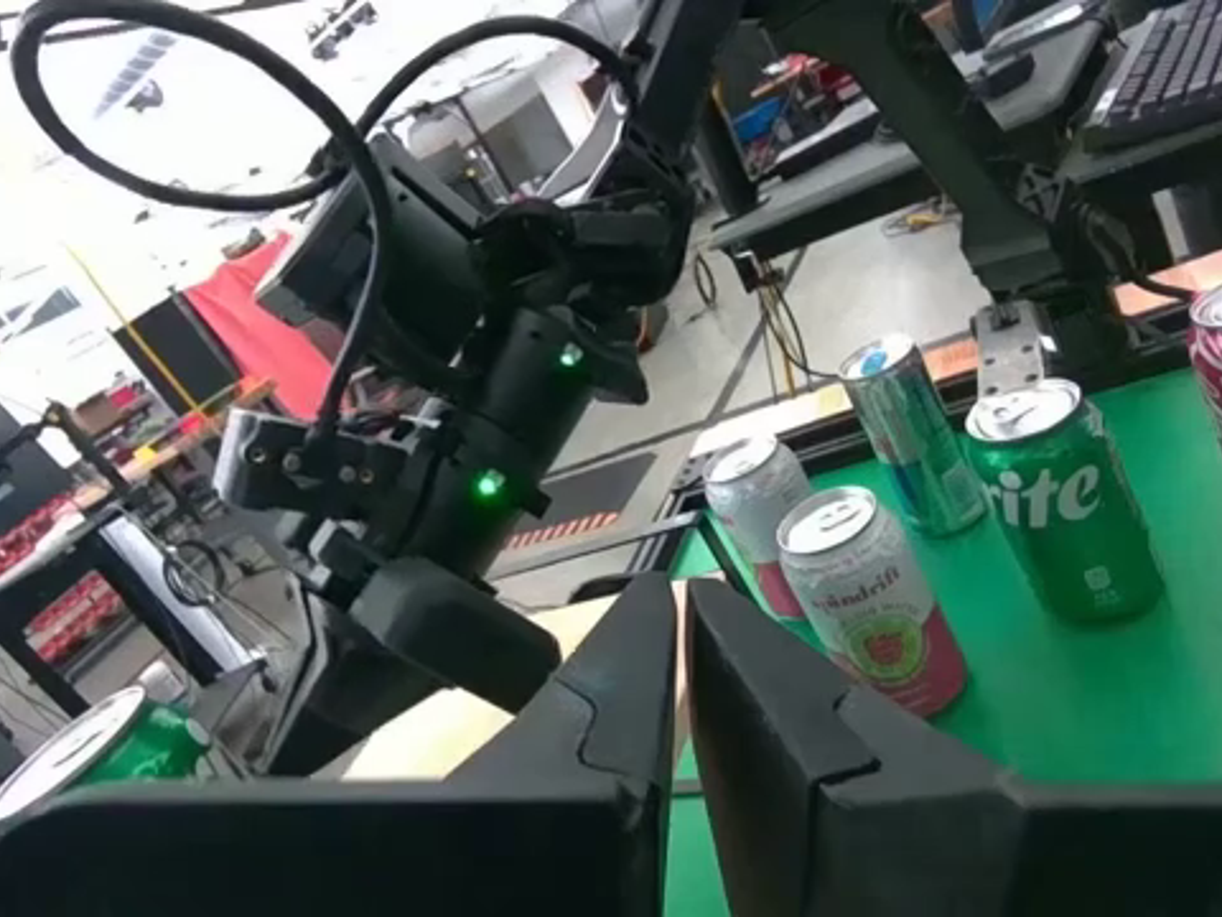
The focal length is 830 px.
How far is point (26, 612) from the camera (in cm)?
276.5
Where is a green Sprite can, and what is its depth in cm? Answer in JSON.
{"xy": [1045, 447], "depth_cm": 39.6}
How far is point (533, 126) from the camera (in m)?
5.28
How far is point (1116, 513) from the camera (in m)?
0.41
